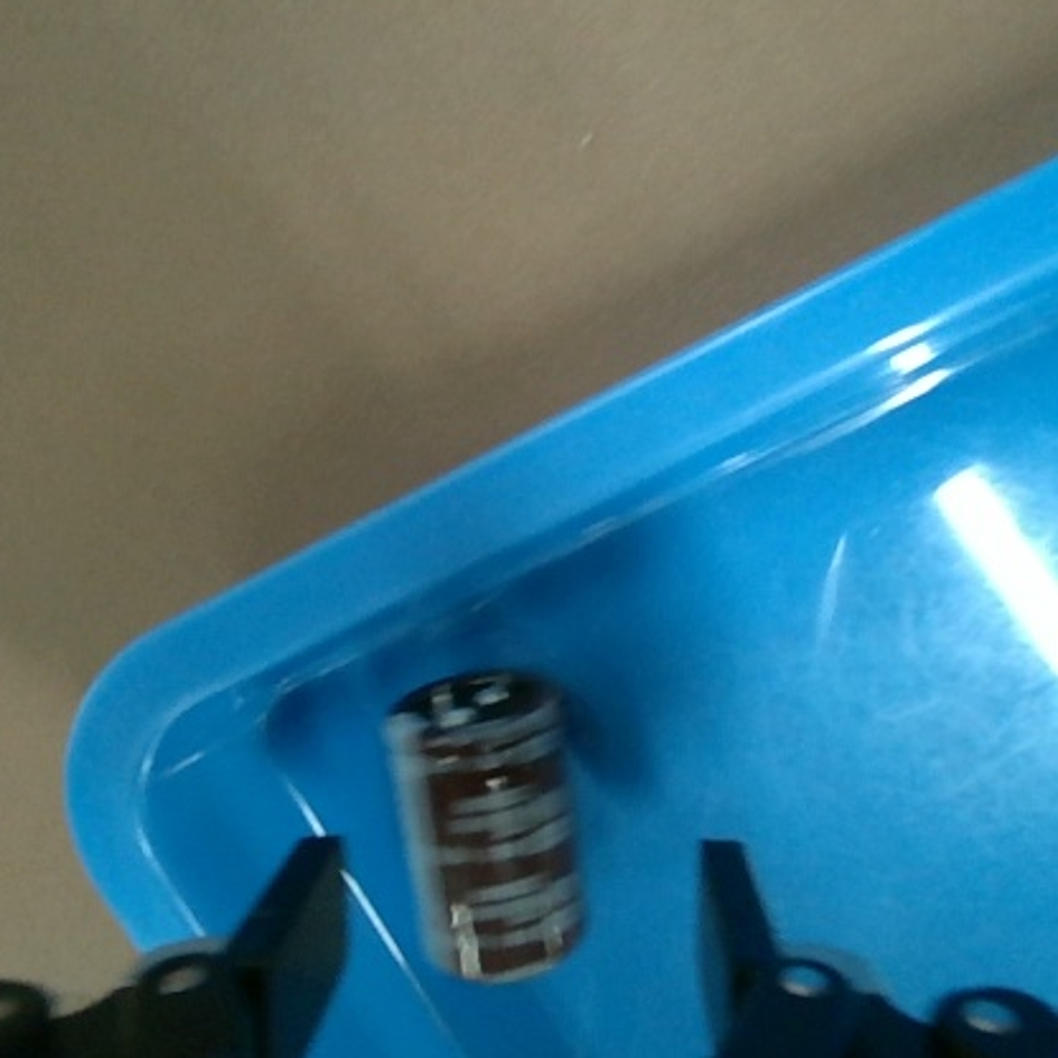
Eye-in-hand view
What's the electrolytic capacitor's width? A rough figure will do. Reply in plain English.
The electrolytic capacitor is approximately 0.03 m in width.

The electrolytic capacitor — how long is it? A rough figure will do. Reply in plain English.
A ruler laid along the electrolytic capacitor would read about 0.05 m.

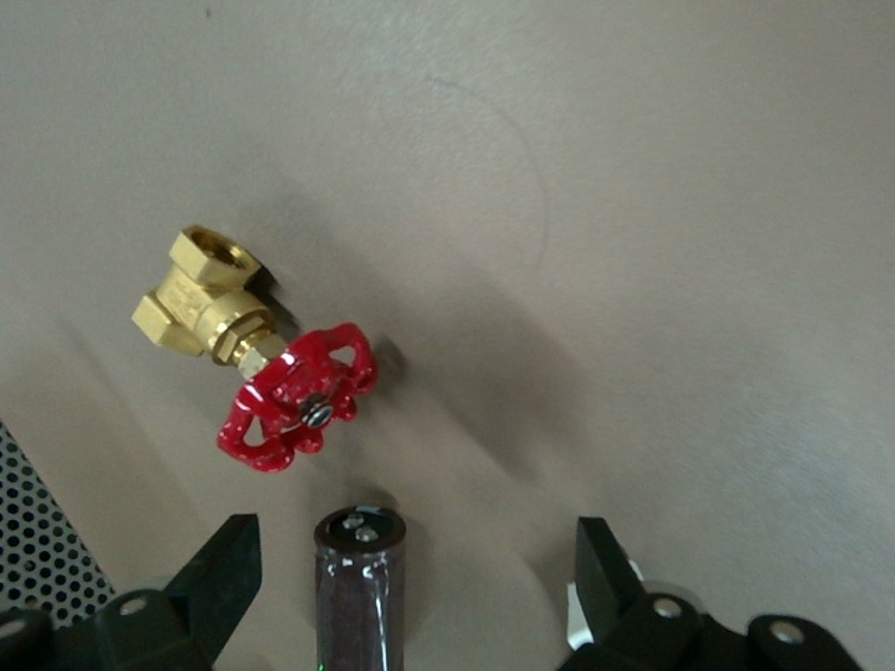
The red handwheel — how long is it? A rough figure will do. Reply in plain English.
A ruler laid along the red handwheel would read about 0.05 m.

